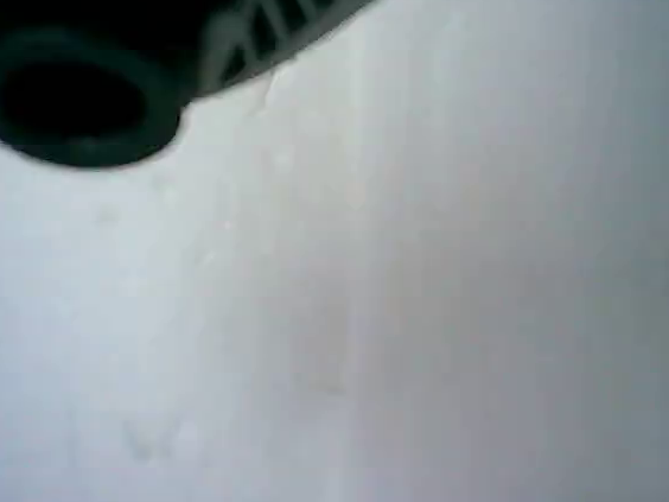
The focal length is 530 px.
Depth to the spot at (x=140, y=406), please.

23.7 cm

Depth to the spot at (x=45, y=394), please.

23.7 cm

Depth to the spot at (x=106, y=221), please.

24.6 cm

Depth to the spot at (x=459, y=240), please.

24.9 cm

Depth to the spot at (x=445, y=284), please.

24.7 cm

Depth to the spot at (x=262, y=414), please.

23.8 cm

